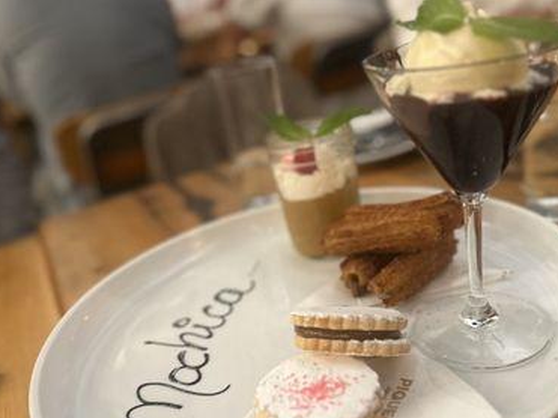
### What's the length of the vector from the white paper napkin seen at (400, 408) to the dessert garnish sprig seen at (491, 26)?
185 mm

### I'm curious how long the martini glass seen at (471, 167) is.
154 mm

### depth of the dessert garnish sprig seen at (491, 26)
472 mm

